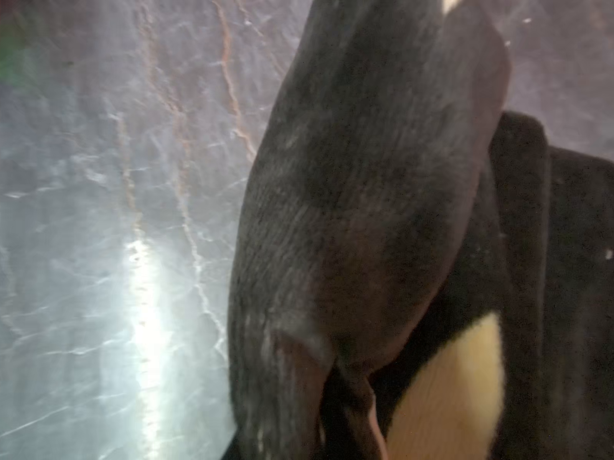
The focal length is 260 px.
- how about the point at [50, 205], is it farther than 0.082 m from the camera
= Yes.
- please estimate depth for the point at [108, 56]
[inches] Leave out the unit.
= 5.3
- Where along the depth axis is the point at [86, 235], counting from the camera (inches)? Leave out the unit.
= 4.7
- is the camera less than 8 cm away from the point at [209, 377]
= No.
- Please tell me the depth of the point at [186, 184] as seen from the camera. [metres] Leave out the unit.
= 0.133
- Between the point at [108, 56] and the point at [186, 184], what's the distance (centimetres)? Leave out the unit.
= 8.1
